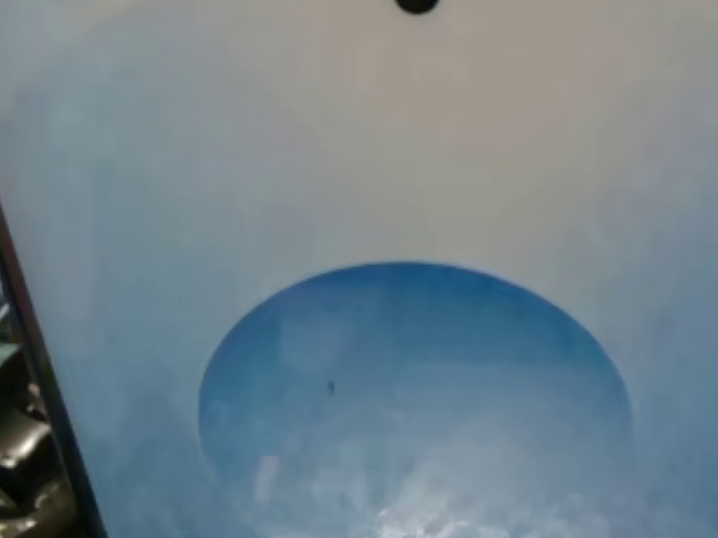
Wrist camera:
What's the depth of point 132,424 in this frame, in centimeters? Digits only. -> 8.5
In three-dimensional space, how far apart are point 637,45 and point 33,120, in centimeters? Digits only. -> 5.2
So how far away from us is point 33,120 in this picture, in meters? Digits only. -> 0.069
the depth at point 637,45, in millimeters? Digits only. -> 59
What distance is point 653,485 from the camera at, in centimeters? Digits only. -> 8.1
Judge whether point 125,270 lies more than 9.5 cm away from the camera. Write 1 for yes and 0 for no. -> 0
